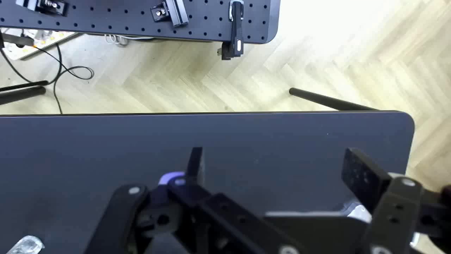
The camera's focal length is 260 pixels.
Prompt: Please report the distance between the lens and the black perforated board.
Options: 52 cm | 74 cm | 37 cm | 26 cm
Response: 52 cm

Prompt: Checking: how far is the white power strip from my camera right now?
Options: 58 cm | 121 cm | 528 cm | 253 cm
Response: 121 cm

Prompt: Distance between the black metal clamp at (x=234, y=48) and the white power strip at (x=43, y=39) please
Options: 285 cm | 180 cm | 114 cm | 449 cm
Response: 114 cm

